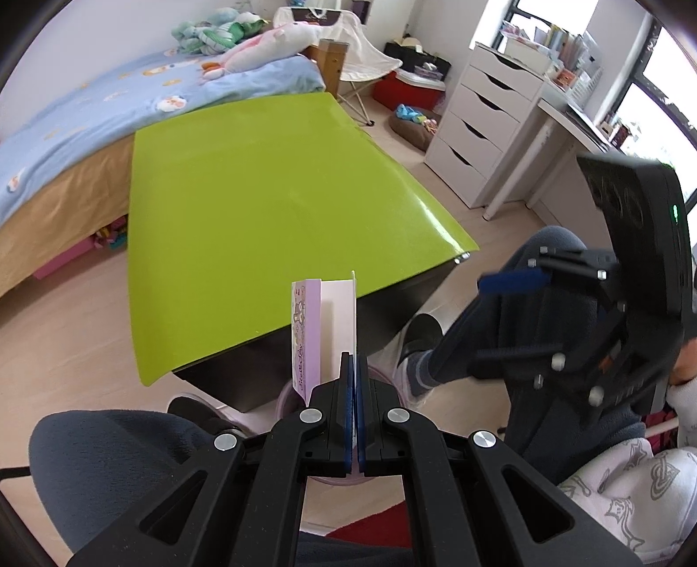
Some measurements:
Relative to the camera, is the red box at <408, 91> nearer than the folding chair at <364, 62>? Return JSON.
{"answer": false}
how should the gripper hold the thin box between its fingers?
keep a light, steady grip on it so the thin sides don't get crushed.
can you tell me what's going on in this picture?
a gripper is holding a thin purple and white box in a bedroom, in front of a green-topped table, with a bed, drawers and a desk behind it and someone's legs on either side.
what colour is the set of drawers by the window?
the drawers are white.
